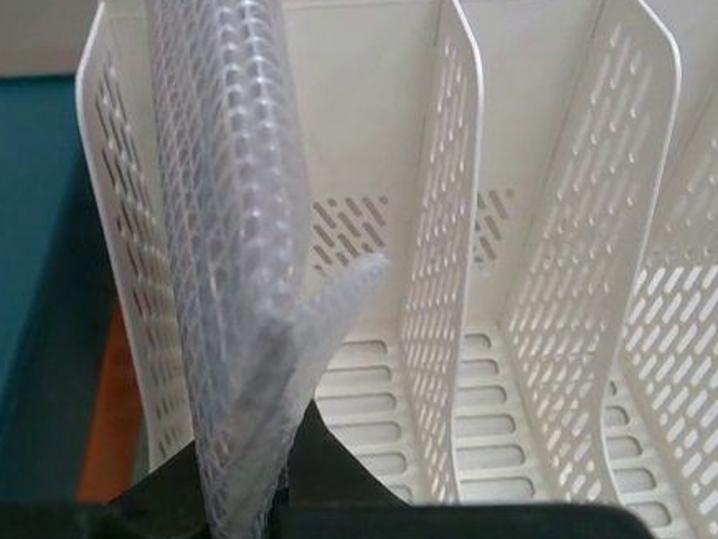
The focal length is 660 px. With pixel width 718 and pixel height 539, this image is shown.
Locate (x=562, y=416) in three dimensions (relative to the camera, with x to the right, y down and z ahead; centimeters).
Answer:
(12.4, 9.1, 40.9)

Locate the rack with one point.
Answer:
[560,231]

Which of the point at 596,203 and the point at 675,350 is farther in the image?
the point at 675,350

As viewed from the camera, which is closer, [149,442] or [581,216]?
[149,442]

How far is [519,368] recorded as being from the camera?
1.542 feet

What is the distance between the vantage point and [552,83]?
0.36 meters

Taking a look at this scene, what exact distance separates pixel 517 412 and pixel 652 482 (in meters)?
0.09

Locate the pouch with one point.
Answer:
[213, 182]

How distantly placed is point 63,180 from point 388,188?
18.8 centimetres

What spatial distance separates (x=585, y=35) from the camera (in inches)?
13.38

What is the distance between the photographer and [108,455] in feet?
0.94

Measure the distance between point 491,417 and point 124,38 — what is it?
0.33 meters

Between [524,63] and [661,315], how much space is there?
0.20 meters

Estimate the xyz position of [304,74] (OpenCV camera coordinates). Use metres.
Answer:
(-0.028, -0.098, 0.332)

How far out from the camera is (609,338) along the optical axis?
1.139 feet

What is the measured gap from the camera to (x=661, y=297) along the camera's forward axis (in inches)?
17.38

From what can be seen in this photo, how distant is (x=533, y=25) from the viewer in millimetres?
333

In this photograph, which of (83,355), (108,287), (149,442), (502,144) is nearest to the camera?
(83,355)

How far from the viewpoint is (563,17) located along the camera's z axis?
33.3 centimetres
